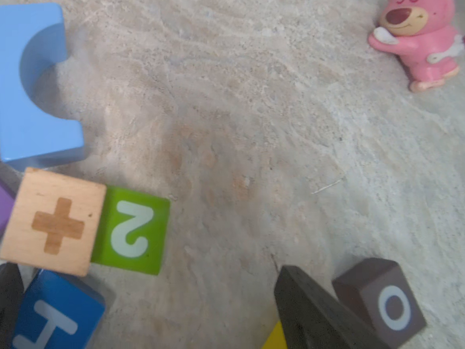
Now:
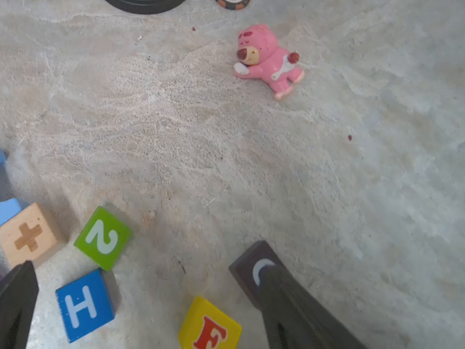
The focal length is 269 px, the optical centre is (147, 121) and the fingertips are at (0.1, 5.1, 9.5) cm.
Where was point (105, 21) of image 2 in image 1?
out of view
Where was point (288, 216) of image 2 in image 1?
[407, 238]
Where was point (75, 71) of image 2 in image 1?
out of view
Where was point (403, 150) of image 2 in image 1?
out of view
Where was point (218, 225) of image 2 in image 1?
[326, 223]
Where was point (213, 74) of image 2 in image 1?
[344, 31]
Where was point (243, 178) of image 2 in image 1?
[363, 173]
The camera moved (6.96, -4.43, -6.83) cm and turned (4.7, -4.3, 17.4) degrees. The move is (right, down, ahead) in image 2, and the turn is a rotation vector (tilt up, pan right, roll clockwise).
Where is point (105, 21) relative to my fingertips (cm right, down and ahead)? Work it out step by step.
Match in image 1: out of view, so can't triangulate
Estimated depth: about 27.2 cm
Right of the camera: about -4.2 cm
Down from the camera: about -9.5 cm
From the fingertips = (right, down, depth) - fingertips = (-4.2, -9.5, 27.2) - (0.1, 5.1, 9.5) = (-4.3, -14.6, 17.7) cm
Is that point where the fingertips would close? no
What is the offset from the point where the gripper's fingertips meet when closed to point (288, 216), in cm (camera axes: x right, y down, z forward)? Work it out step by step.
Match in image 1: (407, 238)
Lens distortion: small
Without the rotation = (407, 238) rotated by (-4.7, 4.3, -17.4) degrees = (488, 179)
Disparity in x = 488 - 288 = 200 px
Pixels from centre = 488 - 147 = 341 px
Depth = (focal length * move right - pixels from centre * move ahead) / disparity = (269 * 6.96 - 341 * (-6.83)) / 200 = (1872.24 - (-2329.03)) / 200 = 4201.27 / 200 = 21.0 cm
Right of the camera: about 11.0 cm
Down from the camera: about 6.9 cm
From the fingertips = (right, down, depth) - fingertips = (11.0, 6.9, 21.0) - (0.1, 5.1, 9.5) = (10.9, 1.8, 11.5) cm
Is that point where the fingertips would close? no
